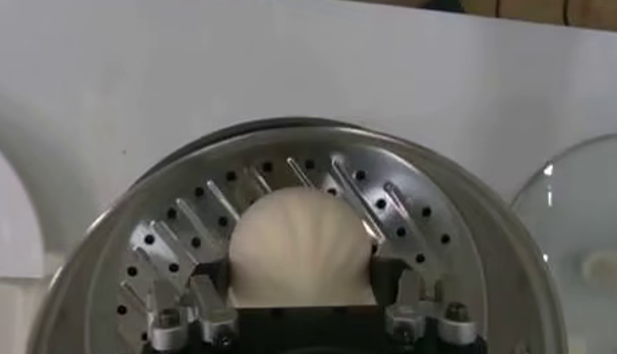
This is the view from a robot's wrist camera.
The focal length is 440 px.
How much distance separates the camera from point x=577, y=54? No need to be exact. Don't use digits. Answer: forty-seven centimetres
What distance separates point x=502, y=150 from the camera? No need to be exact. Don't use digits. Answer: forty-eight centimetres
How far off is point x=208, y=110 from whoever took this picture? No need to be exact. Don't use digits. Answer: forty-three centimetres
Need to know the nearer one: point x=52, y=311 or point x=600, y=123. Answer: point x=52, y=311
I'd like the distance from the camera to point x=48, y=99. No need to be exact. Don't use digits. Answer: forty centimetres
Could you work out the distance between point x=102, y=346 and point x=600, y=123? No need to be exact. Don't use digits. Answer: fifty-three centimetres
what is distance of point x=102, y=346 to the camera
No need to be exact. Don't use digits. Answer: twenty-eight centimetres
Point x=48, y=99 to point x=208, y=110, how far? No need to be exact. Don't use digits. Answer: fifteen centimetres
